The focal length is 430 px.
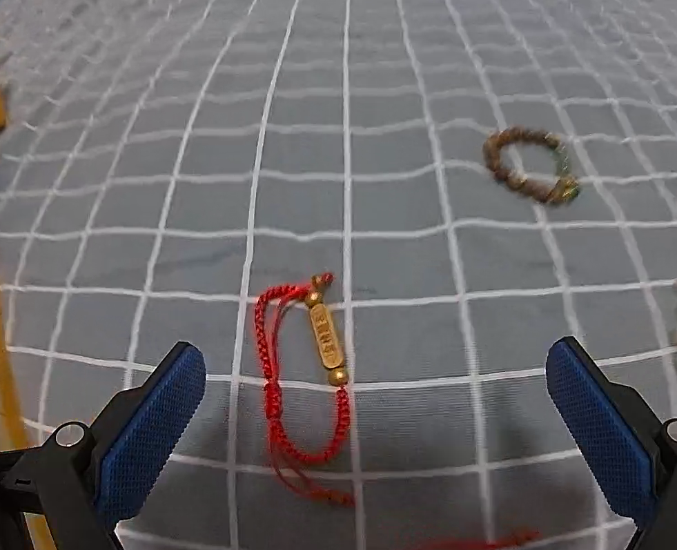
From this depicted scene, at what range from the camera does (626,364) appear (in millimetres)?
156

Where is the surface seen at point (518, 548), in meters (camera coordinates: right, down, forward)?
(0.066, 0.109, 0.129)

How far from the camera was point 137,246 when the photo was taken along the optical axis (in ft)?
0.67

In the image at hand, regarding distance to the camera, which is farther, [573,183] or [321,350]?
[573,183]

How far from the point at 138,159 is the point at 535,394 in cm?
25.0

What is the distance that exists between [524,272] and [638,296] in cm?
6.3

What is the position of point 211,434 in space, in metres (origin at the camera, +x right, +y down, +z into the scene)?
(-0.052, 0.065, 0.159)

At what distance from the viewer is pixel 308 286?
0.618ft

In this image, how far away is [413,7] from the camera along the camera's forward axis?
333 millimetres

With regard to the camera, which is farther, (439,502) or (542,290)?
(542,290)

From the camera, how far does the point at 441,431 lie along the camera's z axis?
0.16 m

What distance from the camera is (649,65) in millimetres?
280

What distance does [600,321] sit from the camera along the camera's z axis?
0.17m

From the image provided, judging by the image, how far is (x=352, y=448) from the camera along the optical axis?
0.517ft

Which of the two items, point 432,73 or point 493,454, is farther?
point 432,73

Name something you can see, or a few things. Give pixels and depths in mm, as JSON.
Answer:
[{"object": "grey checked bedspread", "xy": [378, 54], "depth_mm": 284}, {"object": "gold bar", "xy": [326, 336], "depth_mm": 178}]

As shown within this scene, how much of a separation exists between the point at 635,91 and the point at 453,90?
158mm

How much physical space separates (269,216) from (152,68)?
0.20 metres
